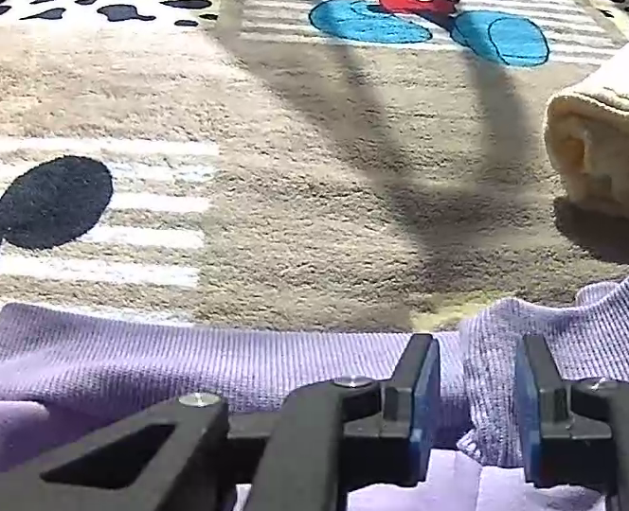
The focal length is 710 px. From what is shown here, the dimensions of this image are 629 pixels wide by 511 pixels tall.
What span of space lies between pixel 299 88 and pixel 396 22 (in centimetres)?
14.8

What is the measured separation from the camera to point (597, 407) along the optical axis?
91mm

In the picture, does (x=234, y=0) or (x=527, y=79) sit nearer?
(x=527, y=79)

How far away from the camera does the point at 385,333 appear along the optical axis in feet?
0.810

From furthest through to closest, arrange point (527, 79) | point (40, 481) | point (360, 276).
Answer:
point (527, 79) → point (360, 276) → point (40, 481)

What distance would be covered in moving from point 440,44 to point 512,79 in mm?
67

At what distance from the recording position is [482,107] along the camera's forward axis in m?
0.399

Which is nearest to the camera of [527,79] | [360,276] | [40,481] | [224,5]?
[40,481]

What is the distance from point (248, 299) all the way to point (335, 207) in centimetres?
6.9

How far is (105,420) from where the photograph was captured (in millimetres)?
201

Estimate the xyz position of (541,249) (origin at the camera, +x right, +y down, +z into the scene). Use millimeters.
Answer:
(98, -2, 295)

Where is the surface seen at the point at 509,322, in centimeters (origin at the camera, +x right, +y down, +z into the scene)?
(6.1, 2.2, 21.6)

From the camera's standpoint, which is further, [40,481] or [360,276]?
[360,276]

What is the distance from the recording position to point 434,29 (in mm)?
500

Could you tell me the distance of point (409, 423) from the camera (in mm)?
102

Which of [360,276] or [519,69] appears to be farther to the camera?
[519,69]

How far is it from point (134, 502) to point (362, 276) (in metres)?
0.211

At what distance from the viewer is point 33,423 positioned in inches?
7.51

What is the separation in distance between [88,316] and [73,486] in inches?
6.84

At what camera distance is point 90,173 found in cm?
31.8

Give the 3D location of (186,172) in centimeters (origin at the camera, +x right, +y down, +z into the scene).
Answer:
(-6.0, -3.7, 32.3)

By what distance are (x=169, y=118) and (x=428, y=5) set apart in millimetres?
281

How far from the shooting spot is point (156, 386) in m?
0.209
